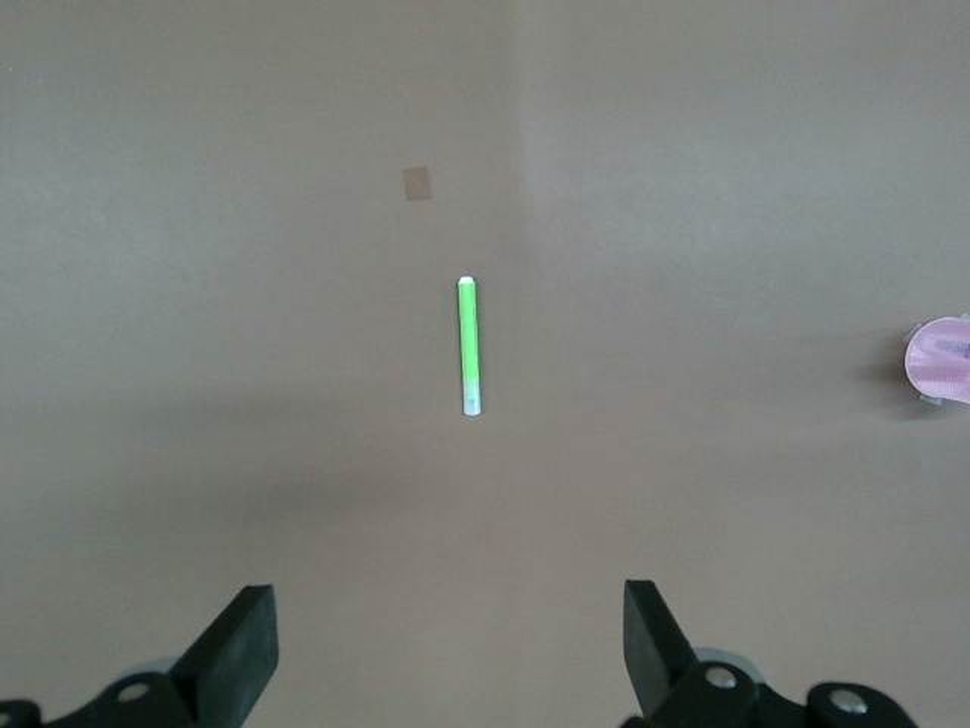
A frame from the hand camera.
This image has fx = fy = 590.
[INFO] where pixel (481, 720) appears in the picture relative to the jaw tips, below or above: Below.
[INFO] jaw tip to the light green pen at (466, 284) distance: 0.416m.
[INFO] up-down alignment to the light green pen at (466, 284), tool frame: Up by 0.109m.
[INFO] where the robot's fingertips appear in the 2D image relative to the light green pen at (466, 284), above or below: Below.
